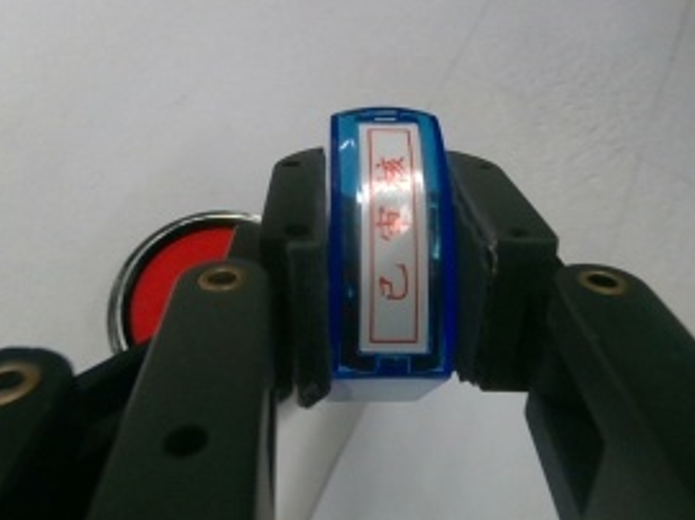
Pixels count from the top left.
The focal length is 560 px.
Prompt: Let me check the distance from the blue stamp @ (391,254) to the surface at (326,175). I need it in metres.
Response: 0.021

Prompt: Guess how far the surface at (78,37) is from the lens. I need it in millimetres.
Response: 225

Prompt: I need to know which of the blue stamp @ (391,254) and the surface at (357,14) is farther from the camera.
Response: surface at (357,14)

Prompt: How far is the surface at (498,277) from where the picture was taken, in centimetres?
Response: 8.6

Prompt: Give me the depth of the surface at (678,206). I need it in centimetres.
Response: 23.6

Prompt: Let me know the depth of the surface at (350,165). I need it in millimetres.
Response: 105

